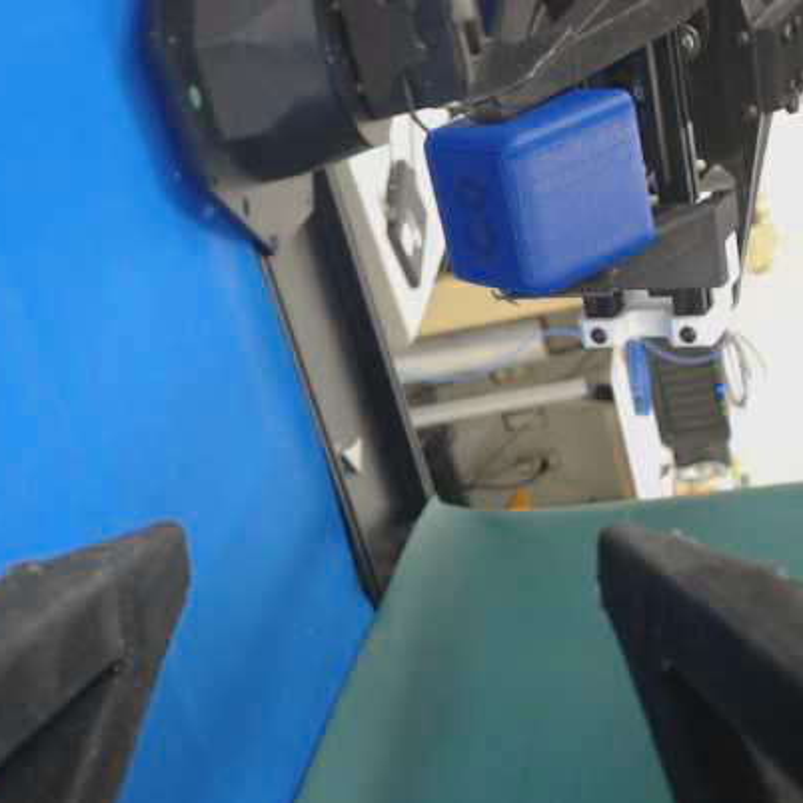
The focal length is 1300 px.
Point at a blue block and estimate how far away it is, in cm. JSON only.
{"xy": [538, 190], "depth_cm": 29.7}
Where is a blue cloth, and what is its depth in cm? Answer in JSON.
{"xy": [36, 364], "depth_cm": 55.1}
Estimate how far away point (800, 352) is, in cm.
315.6
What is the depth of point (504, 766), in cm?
72.8
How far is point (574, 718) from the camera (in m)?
0.755
